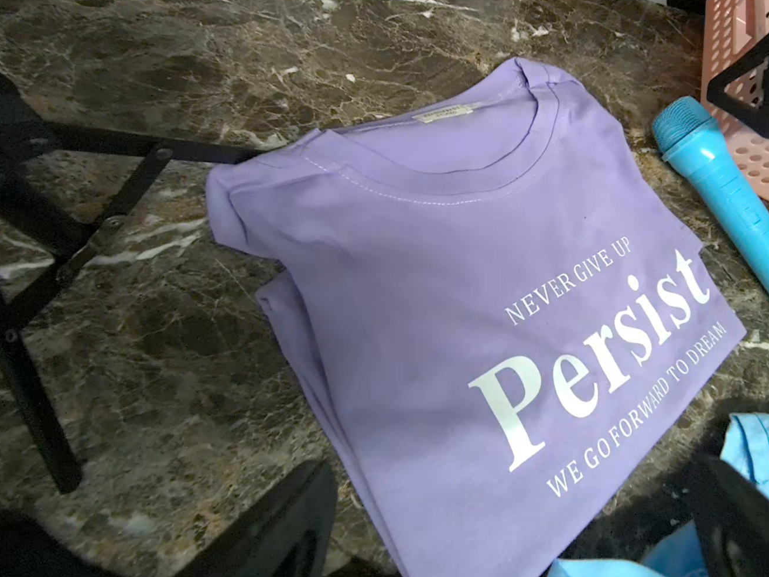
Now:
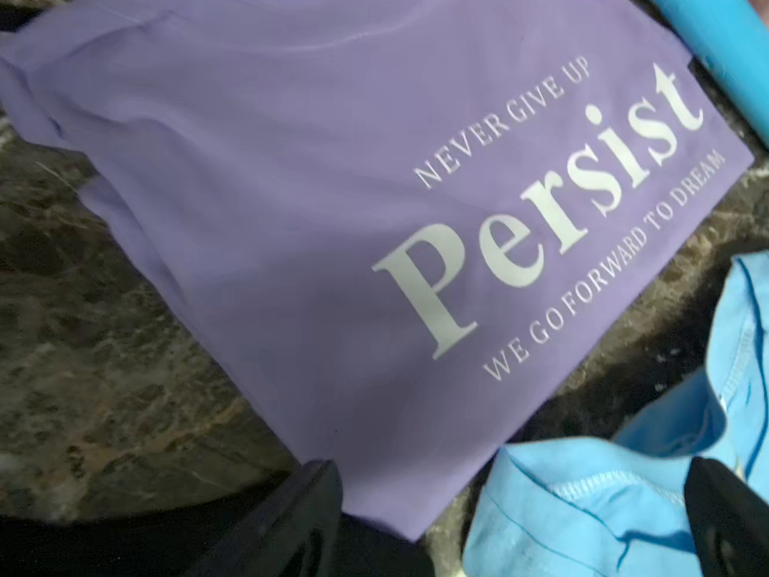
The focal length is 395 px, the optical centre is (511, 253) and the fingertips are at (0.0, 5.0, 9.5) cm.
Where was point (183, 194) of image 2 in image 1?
[341, 305]
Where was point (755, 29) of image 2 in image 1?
[765, 218]
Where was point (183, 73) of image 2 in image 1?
[351, 211]
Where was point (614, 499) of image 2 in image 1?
out of view
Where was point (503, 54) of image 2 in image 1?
[571, 228]
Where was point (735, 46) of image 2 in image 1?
[751, 227]
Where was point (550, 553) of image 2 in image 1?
out of view
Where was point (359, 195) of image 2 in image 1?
[464, 323]
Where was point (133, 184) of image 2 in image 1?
[310, 292]
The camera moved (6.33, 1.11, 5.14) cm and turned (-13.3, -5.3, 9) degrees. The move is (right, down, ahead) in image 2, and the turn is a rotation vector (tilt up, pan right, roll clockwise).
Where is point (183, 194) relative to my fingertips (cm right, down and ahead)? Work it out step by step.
In image 1: (341, 305)
Lens distortion: small
Without the rotation = (341, 305) rotated by (13.3, 5.3, -9) degrees = (387, 235)
Shift in x = 387 - 183 = 204 px
Pixels from centre = 387 - 511 = -124 px
Depth = (focal length × move right - pixels from centre × move ahead) / shift = (395 × 6.33 - (-124) × 5.14) / 204 = (2500.35 - (-637.36)) / 204 = 3137.71 / 204 = 15.4 cm
Right of the camera = (x - centre x) × depth / focal length = (183 - 511) × 15.4 / 395 = -12.8 cm
Down from the camera = (y - centre y) × depth / focal length = (194 - 253) × 15.4 / 395 = -2.3 cm
From the fingertips = (right, down, depth) - fingertips = (-12.8, -2.3, 15.4) - (0.0, 5.0, 9.5) = (-12.8, -7.3, 5.9) cm
Between the fingers? no
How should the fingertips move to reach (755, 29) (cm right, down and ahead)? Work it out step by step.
In image 1: (765, 218)
Lens distortion: small, but non-square pixels can throw off triangulation
Estimated depth ≈ 21.9 cm
Right of the camera ≈ 13.6 cm
Down from the camera ≈ -11.7 cm
From the fingertips = (right, down, depth) - fingertips = (13.6, -11.7, 21.9) - (0.0, 5.0, 9.5) = (13.6, -16.7, 12.4) cm
Between the fingers? no
